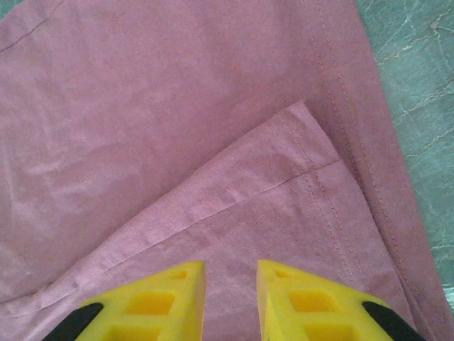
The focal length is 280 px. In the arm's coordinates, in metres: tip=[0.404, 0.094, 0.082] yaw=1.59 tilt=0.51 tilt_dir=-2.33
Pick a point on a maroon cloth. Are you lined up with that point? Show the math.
Maroon cloth: pixel (284, 192)
Going straight down, the gripper lands at: (272, 222)
Gap right in the image ≈ 0.006 m
Gap up in the image ≈ 0.017 m
Image right, in the arm's axes = (cos(yaw), sin(yaw)) = (cos(1.59), sin(1.59)) = (-0.019, 1.000)
Image up, in the arm's axes = (-sin(yaw), cos(yaw)) = (-1.000, -0.019)
Move = gap right × image right + gap up × image up = 0.006 × (-0.019, 1.000) + 0.017 × (-1.000, -0.019) = (-0.017, 0.006) m
Goal = tip + move = (0.404, 0.094) + (-0.017, 0.006) = (0.387, 0.100) m
Length of the move = √((-0.017)² + 0.006²) = 0.018 m
Lined up (within 0.02 m)? 0.018 < 0.02, so yes
